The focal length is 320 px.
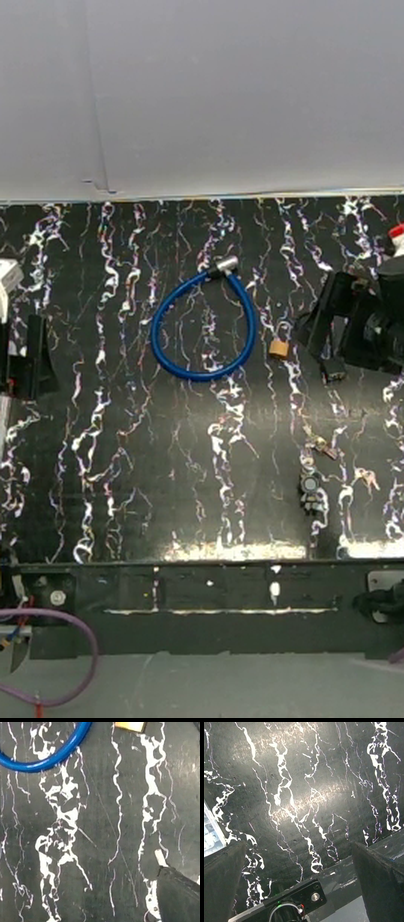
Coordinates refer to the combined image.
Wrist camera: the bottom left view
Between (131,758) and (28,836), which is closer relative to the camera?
(131,758)

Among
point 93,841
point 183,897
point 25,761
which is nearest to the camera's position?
point 183,897

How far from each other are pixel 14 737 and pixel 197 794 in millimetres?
230

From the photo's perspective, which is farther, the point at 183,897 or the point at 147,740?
the point at 147,740

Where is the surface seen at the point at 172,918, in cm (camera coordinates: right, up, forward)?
(2.8, -3.7, 12.7)

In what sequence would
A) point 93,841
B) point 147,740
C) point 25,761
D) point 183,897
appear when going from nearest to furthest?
point 183,897
point 147,740
point 93,841
point 25,761

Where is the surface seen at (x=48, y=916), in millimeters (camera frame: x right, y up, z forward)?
(-66, -119, 402)

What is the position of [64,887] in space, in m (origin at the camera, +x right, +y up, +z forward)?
(-0.044, -0.080, 0.391)

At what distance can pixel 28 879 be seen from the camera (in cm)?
40.9

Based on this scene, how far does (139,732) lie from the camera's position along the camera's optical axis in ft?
1.13

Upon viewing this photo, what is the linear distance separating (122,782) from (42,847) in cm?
12.8

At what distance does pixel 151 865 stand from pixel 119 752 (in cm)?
12.7

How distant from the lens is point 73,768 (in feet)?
1.23

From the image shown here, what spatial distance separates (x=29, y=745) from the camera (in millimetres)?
395

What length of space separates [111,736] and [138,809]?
8.5cm

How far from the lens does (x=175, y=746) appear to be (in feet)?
1.10

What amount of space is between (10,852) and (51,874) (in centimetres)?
6.6

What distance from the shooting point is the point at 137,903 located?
359mm

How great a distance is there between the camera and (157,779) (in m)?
0.34

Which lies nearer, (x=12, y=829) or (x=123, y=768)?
(x=123, y=768)

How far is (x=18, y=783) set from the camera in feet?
1.33

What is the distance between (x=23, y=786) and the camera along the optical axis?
1.320ft
